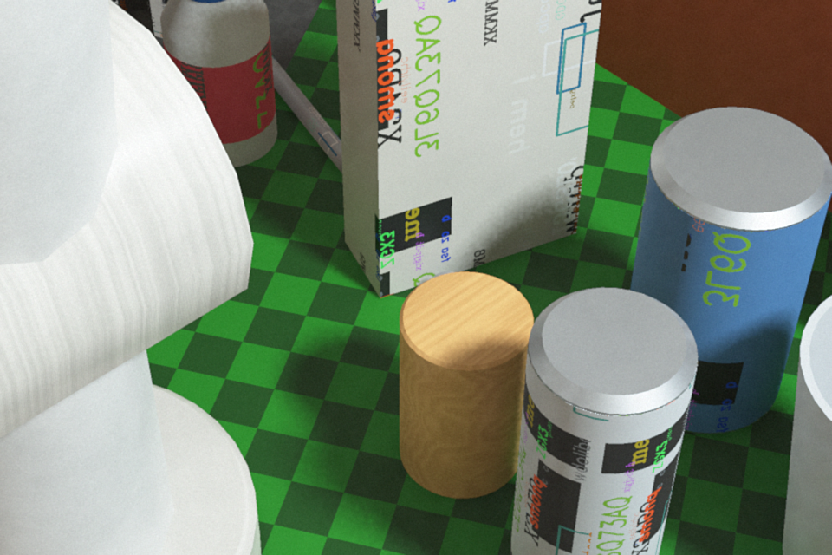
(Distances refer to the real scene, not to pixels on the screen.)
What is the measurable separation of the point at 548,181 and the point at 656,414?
0.22m

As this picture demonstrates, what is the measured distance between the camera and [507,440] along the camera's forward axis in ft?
1.95

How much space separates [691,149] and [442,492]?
163 mm

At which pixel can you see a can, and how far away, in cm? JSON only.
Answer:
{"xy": [732, 251], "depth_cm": 55.5}

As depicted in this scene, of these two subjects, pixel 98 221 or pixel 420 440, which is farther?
pixel 420 440

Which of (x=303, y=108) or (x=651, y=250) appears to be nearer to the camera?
(x=651, y=250)

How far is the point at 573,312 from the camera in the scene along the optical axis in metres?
0.50

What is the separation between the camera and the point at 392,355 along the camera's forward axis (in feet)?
2.17

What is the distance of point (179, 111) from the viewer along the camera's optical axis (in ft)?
1.44

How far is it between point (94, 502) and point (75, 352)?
84mm

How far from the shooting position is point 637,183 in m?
0.74

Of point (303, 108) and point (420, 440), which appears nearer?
point (420, 440)

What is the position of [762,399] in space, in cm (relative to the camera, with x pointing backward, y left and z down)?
(-62.4, -13.8, 4.8)

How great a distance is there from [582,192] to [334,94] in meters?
0.14

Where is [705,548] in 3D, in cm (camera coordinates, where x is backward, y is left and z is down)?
(-59.6, -11.0, 10.3)

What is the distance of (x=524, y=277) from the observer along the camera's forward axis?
0.69m

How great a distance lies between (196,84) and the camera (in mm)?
710

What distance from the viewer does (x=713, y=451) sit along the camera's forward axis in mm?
628
